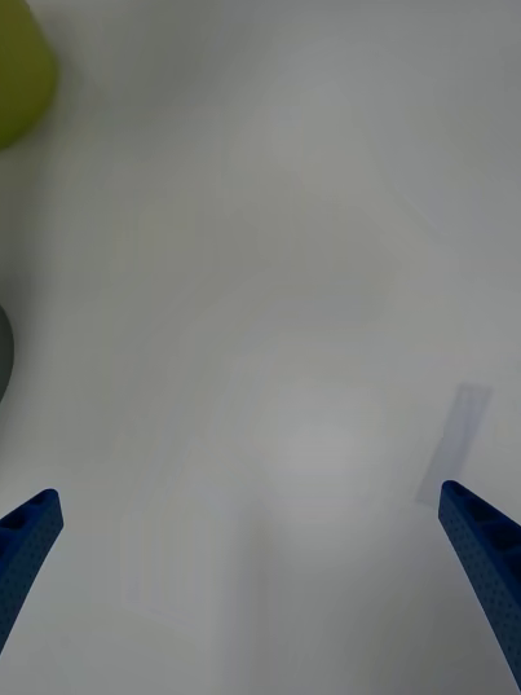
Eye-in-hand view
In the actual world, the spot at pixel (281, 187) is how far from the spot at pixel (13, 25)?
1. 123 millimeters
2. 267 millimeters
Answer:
2
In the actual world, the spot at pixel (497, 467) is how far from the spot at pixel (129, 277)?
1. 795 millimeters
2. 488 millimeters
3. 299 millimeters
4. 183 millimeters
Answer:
3
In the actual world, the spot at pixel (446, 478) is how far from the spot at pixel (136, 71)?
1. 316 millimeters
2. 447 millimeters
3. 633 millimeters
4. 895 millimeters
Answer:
2
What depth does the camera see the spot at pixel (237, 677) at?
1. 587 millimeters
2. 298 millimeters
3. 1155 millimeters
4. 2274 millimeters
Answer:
2
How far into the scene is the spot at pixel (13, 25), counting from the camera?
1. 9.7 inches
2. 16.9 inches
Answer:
2
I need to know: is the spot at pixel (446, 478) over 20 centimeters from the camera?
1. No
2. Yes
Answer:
2
